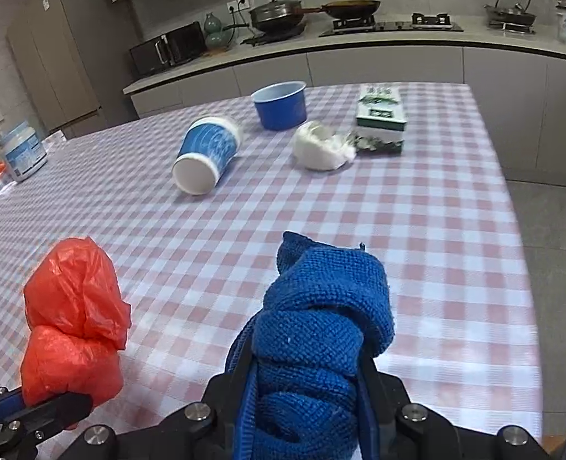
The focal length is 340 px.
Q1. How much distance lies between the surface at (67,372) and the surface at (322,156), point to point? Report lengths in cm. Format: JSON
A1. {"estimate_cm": 28.3}

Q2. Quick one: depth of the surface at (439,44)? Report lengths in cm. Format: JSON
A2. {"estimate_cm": 126.5}

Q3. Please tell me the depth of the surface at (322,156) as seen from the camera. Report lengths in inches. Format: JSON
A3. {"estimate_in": 13.0}

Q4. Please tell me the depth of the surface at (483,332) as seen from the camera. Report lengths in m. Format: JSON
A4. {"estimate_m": 0.166}

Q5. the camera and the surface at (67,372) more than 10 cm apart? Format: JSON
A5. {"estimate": true}

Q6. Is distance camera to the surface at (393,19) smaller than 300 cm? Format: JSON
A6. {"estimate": true}

